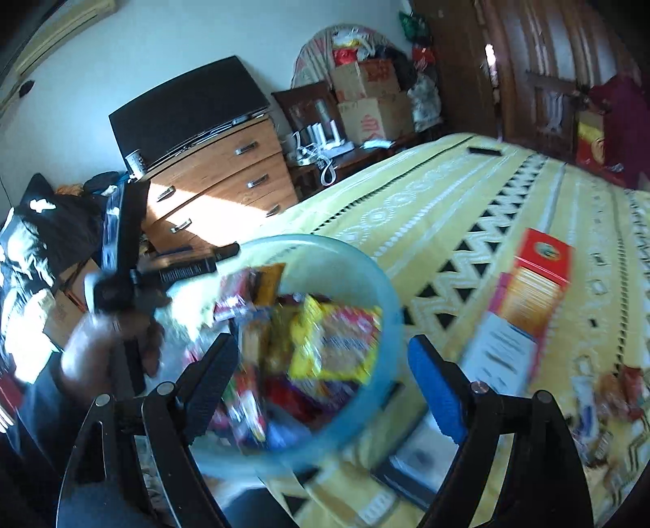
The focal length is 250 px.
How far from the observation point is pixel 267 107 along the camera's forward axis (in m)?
1.124

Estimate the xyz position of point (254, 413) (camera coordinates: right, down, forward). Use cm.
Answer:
(-5.7, 11.7, 17.4)

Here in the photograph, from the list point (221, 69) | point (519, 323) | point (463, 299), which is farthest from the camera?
point (221, 69)

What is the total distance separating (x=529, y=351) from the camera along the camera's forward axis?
0.157m

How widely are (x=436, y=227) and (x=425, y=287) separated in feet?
0.581

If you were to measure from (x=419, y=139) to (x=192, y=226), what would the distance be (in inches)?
64.76

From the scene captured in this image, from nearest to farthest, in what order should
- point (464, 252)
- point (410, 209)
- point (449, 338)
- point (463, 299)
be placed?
point (449, 338) → point (463, 299) → point (464, 252) → point (410, 209)

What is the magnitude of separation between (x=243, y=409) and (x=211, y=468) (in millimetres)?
69

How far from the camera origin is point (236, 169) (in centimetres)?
103.5

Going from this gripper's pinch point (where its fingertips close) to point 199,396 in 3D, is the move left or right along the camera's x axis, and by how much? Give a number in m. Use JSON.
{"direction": "left", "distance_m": 0.045}

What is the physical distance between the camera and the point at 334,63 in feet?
4.379

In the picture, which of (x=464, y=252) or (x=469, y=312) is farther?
(x=464, y=252)

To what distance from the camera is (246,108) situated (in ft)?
3.520

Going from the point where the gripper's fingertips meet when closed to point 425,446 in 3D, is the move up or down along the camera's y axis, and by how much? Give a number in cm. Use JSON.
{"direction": "down", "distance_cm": 8.6}

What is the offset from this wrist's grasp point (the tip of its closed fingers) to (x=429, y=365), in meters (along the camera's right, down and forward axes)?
(0.040, 0.001, -0.042)

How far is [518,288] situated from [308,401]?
266 mm

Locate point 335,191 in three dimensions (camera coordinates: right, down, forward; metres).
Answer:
(0.034, -0.237, 0.726)

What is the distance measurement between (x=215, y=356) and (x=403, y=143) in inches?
68.37

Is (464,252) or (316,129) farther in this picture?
(316,129)

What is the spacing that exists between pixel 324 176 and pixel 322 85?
75.9 centimetres

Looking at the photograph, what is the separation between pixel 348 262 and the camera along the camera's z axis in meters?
0.322

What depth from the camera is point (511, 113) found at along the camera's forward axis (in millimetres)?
1173

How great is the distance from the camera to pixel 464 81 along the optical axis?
60.18 inches

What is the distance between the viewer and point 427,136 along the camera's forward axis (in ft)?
5.418

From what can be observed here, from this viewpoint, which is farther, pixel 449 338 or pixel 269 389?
pixel 449 338

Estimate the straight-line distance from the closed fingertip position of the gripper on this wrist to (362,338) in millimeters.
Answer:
113

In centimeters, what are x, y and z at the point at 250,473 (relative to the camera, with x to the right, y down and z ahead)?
(-5.9, 16.4, 14.5)
